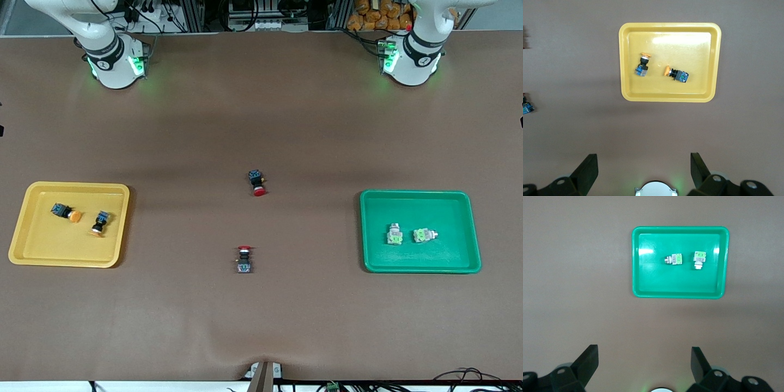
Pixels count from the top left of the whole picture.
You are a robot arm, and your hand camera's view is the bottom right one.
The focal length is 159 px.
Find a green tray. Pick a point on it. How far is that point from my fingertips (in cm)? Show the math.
Where the fingertips would meet: at (644, 355), depth ~ 16.4 cm
Green tray: at (678, 284), depth ~ 60.4 cm
Ahead = object depth - fingertip depth = 60.4 - 16.4 = 44.0 cm
Right of the fingertips ~ 9.9 cm
Down from the fingertips ~ -10.5 cm
Straight-line distance = sqrt(ahead**2 + right**2 + down**2) = sqrt(44.0**2 + 9.9**2 + (-10.5)**2) = 46.3 cm
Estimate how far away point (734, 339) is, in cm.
63.4
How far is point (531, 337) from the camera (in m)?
0.673
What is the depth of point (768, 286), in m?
0.590
